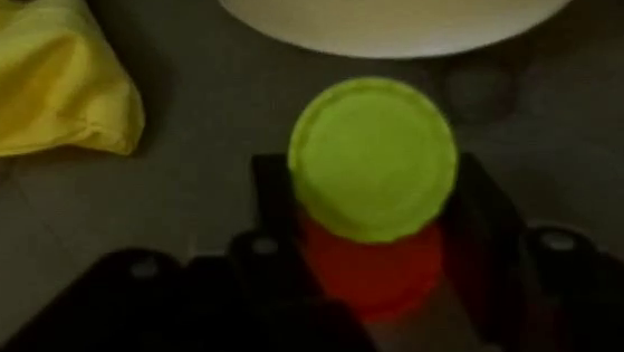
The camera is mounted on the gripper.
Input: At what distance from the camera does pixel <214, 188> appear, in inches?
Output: That's 9.5 inches.
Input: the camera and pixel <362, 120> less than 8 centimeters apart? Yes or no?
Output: No.
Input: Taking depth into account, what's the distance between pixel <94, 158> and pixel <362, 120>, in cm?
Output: Best guess: 11.8 centimeters.
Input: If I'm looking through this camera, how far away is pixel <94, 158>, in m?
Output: Around 0.251 meters.
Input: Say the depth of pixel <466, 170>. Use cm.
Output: Depth: 16.1 centimeters.
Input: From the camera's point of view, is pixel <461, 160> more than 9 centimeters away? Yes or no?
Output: Yes.
